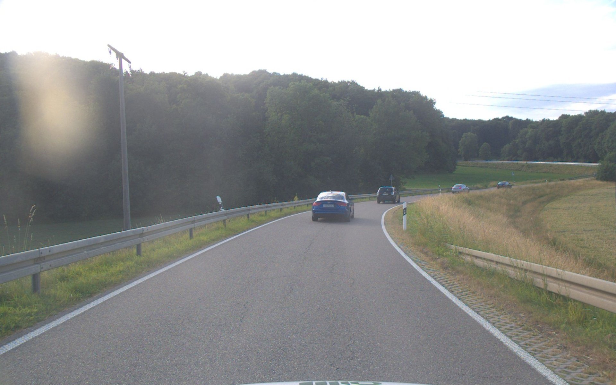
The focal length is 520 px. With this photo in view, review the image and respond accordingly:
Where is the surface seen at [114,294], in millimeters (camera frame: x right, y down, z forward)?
(-2864, 1443, 7456)

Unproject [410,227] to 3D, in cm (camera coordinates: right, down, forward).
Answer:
(372, 139, 1978)

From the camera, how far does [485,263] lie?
9.57 metres

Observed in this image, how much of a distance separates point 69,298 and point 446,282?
5.90m

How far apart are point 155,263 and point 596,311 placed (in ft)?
25.4

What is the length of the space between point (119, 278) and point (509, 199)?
77.3 metres

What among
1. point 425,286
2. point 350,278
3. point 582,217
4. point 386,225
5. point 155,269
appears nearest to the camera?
point 425,286

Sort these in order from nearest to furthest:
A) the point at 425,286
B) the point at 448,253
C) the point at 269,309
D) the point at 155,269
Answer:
the point at 269,309 < the point at 425,286 < the point at 155,269 < the point at 448,253

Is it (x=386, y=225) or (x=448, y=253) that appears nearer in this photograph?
(x=448, y=253)

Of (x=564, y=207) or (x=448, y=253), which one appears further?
(x=564, y=207)

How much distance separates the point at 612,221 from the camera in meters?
54.2

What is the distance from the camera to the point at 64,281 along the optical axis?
7.68 m

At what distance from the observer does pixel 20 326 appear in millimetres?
5644

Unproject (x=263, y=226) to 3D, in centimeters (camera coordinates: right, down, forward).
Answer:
(-196, 141, 2033)

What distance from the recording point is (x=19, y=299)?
6.60 meters

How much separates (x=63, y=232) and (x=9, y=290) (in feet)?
253

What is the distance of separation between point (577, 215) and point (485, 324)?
62.5 meters

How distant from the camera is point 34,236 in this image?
7224 centimetres

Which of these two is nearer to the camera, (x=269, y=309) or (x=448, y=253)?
(x=269, y=309)

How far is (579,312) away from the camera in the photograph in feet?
20.9

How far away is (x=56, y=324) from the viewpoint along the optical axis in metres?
5.78

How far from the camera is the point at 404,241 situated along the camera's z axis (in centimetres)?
1556

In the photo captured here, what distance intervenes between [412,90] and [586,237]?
19772mm
